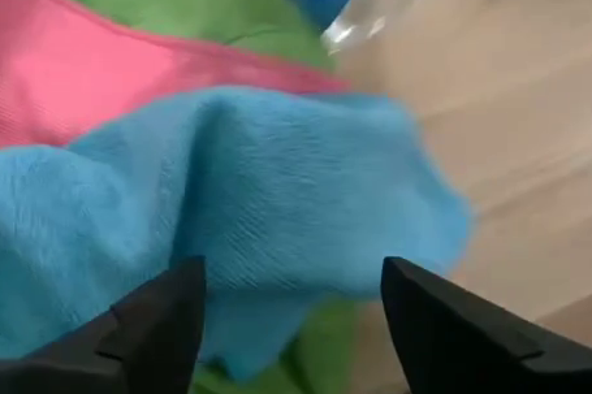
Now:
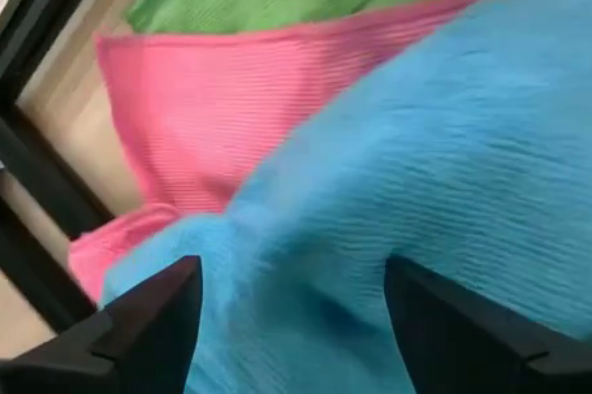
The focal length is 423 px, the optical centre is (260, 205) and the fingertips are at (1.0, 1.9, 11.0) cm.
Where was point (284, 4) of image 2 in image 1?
[174, 24]
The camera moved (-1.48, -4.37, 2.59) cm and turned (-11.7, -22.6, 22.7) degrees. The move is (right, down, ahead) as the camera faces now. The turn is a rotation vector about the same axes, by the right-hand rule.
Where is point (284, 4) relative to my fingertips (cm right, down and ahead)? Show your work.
In image 1: (174, 24)
Lens distortion: small
With the camera's turn undone = (174, 24) rotated by (11.7, 22.6, -22.7) degrees = (253, -60)
Shift in y = -60 - 4 = -64 px
Pixels from centre = -60 - 205 = -265 px
Depth = (focal length * move down - pixels from centre * move ahead) / shift = (423 * (-4.37) - (-265) * 2.59) / (-64) = (-1848.51 - (-686.35)) / (-64) = -1162.16 / (-64) = 18.2 cm
Right of the camera = (x - centre x) * depth / focal length = (284 - 260) * 18.2 / 423 = 1.0 cm
Down from the camera = (y - centre y) * depth / focal length = (4 - 205) * 18.2 / 423 = -8.6 cm
From the fingertips = (right, down, depth) - fingertips = (1.0, -8.6, 18.2) - (1.0, 1.9, 11.0) = (0.0, -10.5, 7.2) cm
Between the fingers? no
